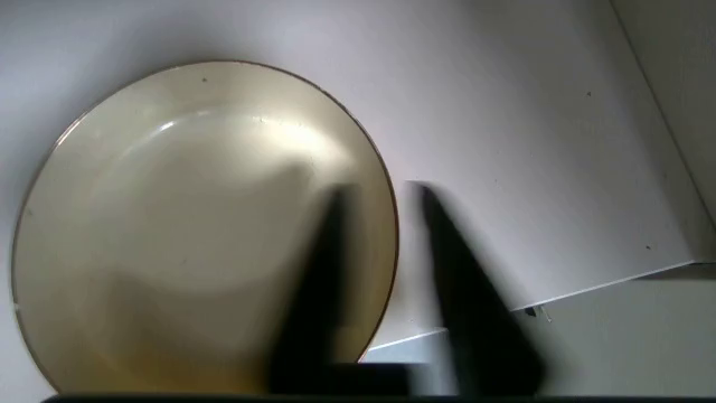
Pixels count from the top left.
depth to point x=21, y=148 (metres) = 0.189
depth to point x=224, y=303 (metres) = 0.162
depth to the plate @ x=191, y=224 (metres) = 0.168
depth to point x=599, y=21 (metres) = 0.194
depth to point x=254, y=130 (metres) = 0.170
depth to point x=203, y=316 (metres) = 0.161
